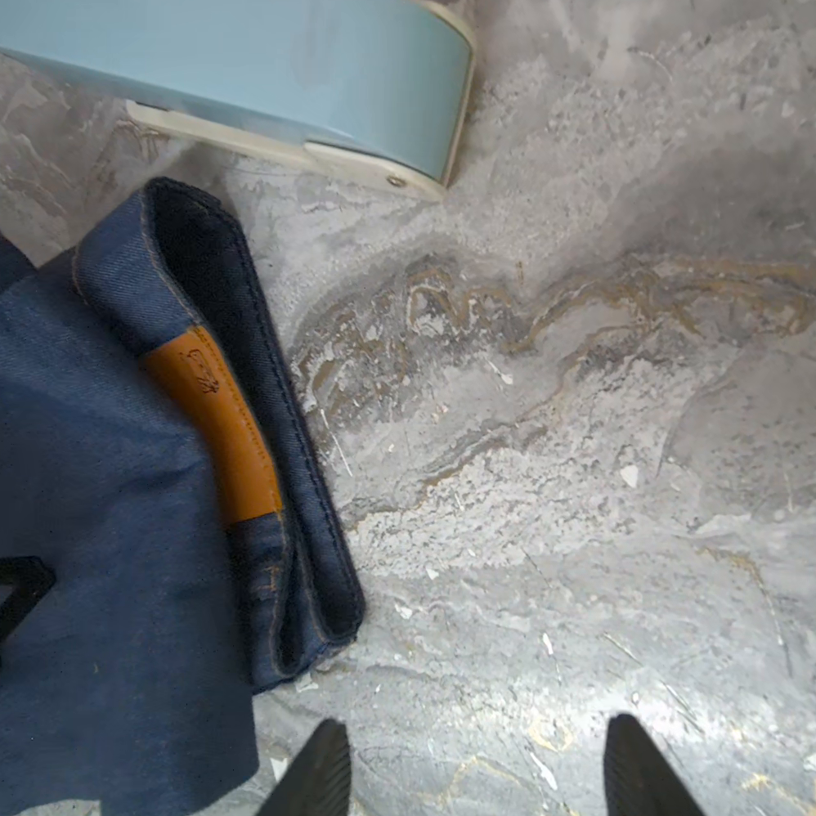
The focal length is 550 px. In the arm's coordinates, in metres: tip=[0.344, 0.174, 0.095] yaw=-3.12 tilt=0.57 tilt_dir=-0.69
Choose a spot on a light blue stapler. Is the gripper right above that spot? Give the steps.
Light blue stapler: pixel (284, 64)
Where the gripper would land: (603, 589)
Gap right in the image ≈ -0.071 m
Gap up in the image ≈ 0.134 m
Image right, in the arm's axes = (cos(yaw), sin(yaw)) = (cos(-3.12), sin(-3.12)) = (-1.000, -0.022)
Image up, in the arm's axes = (-sin(yaw), cos(yaw)) = (0.022, -1.000)
Move = gap right × image right + gap up × image up = -0.071 × (-1.000, -0.022) + 0.134 × (0.022, -1.000) = (0.074, -0.132) m
New position = tip + move = (0.344, 0.174) + (0.074, -0.132) = (0.418, 0.042) m
Distance to move = √(0.074² + (-0.132)²) = 0.151 m
Lined up (within 0.02 m)? 0.151 ≥ 0.02, so no
